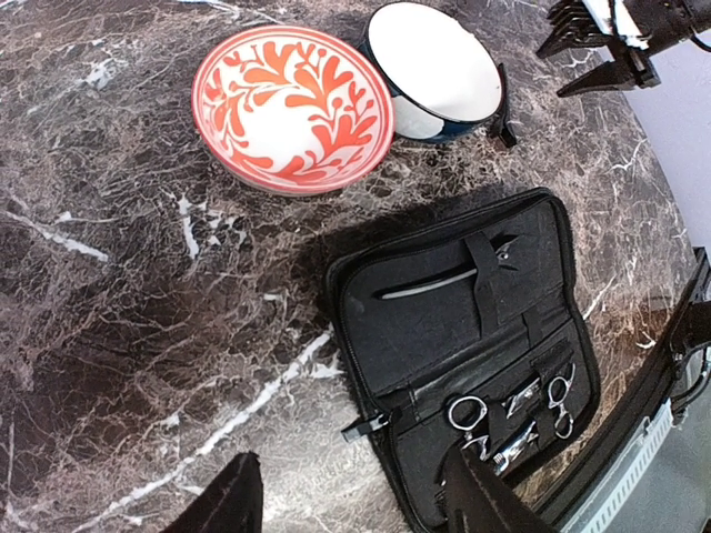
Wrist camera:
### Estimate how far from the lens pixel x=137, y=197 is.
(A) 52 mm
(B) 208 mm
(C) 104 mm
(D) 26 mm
(B) 208 mm

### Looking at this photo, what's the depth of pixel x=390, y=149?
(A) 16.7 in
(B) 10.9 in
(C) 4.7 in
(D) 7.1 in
(B) 10.9 in

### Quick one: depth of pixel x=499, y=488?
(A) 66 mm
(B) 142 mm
(A) 66 mm

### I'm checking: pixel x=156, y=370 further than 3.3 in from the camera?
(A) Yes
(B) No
(A) Yes

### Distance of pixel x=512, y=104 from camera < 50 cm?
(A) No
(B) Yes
(B) Yes

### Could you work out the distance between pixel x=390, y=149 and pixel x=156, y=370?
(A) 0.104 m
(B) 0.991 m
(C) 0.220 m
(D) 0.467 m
(C) 0.220 m

